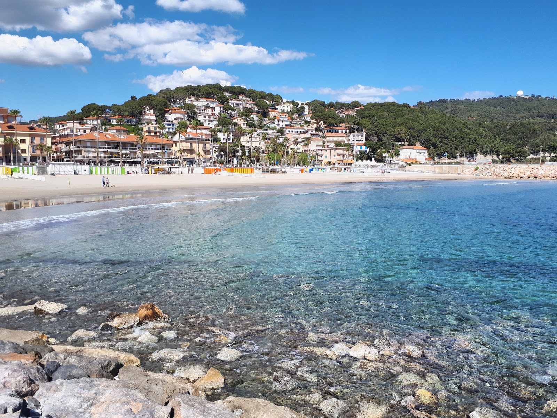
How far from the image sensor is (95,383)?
15.3ft

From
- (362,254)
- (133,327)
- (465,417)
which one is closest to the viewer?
(465,417)

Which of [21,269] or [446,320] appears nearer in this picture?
[446,320]

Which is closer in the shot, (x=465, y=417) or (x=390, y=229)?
(x=465, y=417)

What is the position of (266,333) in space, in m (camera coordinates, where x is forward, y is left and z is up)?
(7.80, 0.26, -2.58)

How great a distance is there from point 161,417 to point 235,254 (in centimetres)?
1053

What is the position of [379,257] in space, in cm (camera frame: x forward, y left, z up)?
(1432, -384, -186)

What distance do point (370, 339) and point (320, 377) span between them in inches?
71.9

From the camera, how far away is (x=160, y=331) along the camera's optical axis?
7836 millimetres

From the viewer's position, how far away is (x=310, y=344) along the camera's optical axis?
7340mm

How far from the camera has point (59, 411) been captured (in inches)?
161

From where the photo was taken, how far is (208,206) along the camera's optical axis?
29.3 meters

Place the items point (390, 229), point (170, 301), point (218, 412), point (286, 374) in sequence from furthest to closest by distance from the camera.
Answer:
point (390, 229), point (170, 301), point (286, 374), point (218, 412)

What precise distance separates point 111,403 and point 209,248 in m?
11.5

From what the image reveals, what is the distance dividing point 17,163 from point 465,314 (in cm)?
8477

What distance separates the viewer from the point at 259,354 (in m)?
6.91

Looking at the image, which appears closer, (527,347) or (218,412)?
(218,412)

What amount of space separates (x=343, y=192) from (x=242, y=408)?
42.9 meters

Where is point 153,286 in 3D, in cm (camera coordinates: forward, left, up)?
(1068, 355, -220)

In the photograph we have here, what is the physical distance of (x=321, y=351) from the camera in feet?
23.0

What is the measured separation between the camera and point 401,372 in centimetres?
634

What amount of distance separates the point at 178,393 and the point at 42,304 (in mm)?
5573

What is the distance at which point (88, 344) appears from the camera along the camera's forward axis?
707cm
